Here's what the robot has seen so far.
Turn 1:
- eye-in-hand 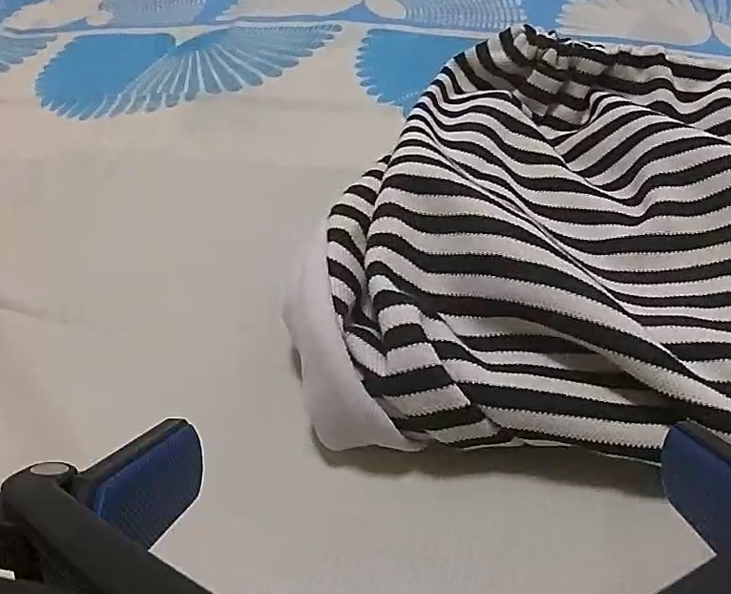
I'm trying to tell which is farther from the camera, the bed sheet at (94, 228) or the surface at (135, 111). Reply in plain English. Depth comparison of the bed sheet at (94, 228) and the surface at (135, 111): the farther is the surface at (135, 111).
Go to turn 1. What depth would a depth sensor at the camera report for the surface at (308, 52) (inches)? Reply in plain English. The camera is separated from the surface at (308, 52) by 21.6 inches.
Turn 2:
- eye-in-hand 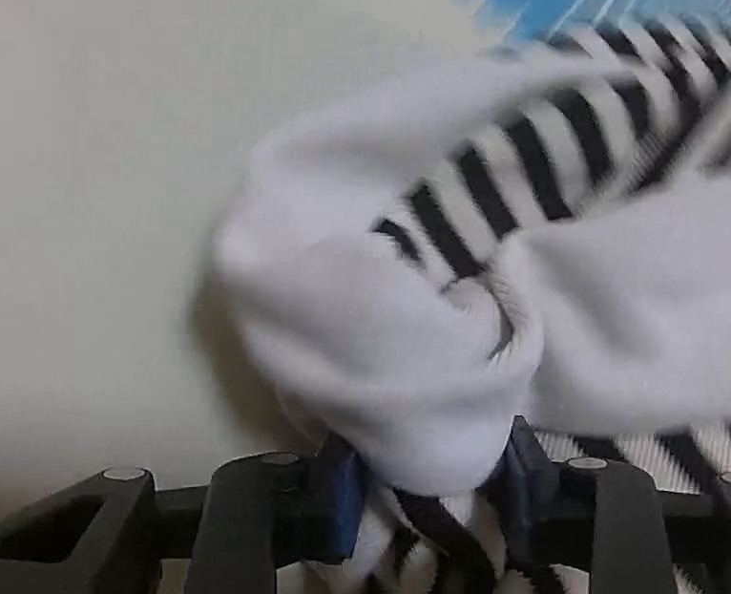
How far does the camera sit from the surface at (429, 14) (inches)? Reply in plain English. The distance from the camera to the surface at (429, 14) is 9.9 inches.
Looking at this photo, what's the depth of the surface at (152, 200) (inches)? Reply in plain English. The estimated depth of the surface at (152, 200) from the camera is 7.9 inches.
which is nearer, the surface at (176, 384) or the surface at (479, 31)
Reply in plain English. Checking the surface at (176, 384) against the surface at (479, 31), the one with less depth is the surface at (176, 384).
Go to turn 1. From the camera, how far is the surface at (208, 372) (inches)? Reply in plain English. The camera sees the surface at (208, 372) at a depth of 12.6 inches.
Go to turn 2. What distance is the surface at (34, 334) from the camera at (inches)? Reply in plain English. The z-distance from the camera to the surface at (34, 334) is 7.1 inches.
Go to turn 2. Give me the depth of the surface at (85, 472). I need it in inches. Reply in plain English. From where the picture was taken, the surface at (85, 472) is about 6.9 inches away.
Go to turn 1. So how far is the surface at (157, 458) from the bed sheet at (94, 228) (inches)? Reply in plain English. The bed sheet at (94, 228) lies at a distance from the surface at (157, 458) of about 12.6 inches.
